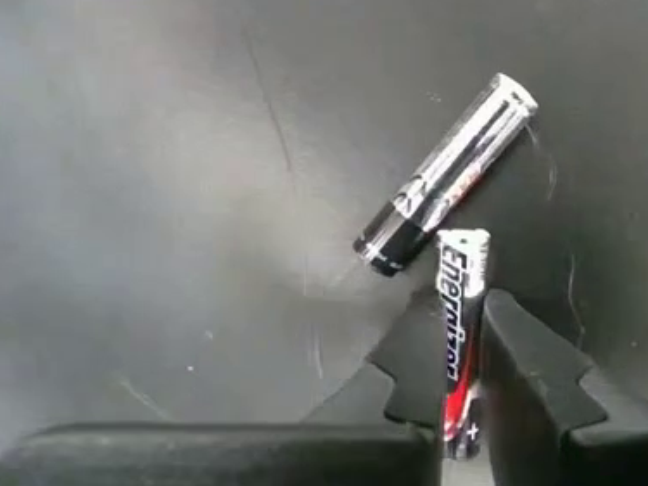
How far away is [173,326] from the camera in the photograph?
114mm

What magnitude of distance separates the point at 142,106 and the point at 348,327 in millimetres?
57

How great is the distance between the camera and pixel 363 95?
9.9 centimetres

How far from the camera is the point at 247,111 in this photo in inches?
4.15

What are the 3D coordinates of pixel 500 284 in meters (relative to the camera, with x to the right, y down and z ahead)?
(0.031, 0.007, 0.097)

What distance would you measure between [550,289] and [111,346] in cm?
8.5

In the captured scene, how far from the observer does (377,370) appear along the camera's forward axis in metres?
0.073

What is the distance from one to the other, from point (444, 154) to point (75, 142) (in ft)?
0.234

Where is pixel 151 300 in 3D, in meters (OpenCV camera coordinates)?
(-0.033, 0.011, 0.115)

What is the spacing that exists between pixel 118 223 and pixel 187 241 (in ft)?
0.047

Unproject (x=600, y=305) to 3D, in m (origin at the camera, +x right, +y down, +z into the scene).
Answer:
(0.048, 0.011, 0.092)

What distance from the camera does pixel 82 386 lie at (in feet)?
0.396

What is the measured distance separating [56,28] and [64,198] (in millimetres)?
32

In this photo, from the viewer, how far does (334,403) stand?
65 mm

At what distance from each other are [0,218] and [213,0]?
61 mm

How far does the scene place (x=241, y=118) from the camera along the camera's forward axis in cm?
10.6

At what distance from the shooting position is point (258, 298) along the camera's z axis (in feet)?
0.357

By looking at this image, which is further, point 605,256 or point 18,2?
point 18,2

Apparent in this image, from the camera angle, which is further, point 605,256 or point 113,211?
point 113,211

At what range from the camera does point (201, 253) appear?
0.111m

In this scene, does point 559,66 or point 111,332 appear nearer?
point 559,66
